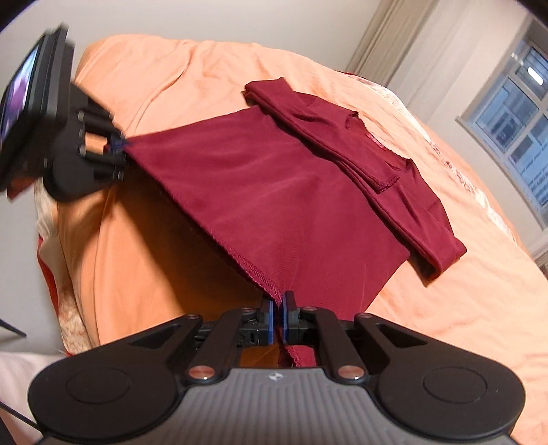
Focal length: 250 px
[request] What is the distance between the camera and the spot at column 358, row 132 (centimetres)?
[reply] It's about 52.4 cm away.
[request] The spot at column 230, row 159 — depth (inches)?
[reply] The depth is 12.8 in.
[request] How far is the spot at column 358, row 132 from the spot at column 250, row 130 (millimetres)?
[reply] That's roughly 270 mm.
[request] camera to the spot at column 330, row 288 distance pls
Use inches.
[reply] Around 11.1 in.
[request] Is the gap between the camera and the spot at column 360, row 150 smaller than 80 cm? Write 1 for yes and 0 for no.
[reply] 1
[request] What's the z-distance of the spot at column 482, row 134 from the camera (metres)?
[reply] The depth is 1.836 m.
